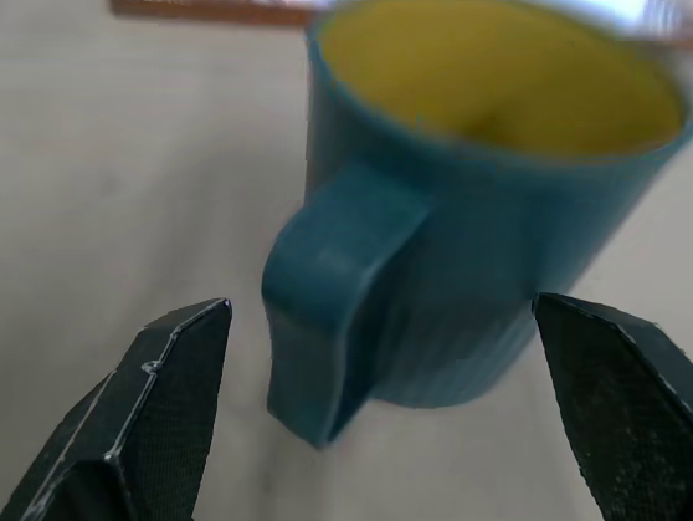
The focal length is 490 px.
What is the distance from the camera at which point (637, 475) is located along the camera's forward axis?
0.227ft

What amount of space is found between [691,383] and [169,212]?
0.508ft

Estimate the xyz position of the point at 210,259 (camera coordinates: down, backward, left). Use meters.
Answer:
(0.000, -0.160, 0.045)

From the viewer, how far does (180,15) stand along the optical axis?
275 millimetres

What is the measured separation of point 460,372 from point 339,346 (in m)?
0.051

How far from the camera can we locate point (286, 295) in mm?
77

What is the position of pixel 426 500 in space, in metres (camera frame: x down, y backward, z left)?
(0.057, -0.117, -0.019)

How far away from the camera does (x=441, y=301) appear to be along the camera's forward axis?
9.8 centimetres

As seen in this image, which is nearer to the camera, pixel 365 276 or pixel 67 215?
pixel 365 276

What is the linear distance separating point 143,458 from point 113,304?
0.095 metres

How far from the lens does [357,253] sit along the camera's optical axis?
74mm

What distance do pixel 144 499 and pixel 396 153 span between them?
59mm

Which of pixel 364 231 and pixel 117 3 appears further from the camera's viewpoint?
pixel 117 3

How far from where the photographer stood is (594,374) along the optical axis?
8.0 cm

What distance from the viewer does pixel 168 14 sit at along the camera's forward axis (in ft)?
0.901

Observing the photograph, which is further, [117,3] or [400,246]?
[117,3]

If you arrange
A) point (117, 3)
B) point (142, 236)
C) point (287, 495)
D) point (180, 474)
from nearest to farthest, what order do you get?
1. point (180, 474)
2. point (287, 495)
3. point (142, 236)
4. point (117, 3)

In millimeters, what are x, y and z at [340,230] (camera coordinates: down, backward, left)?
(-5, -75, 1)

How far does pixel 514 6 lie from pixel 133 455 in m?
0.124

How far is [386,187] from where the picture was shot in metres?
0.078

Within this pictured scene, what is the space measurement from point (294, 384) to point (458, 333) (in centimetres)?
3.7

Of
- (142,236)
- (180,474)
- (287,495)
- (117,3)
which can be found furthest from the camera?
(117,3)

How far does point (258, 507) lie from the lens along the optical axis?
0.113 m
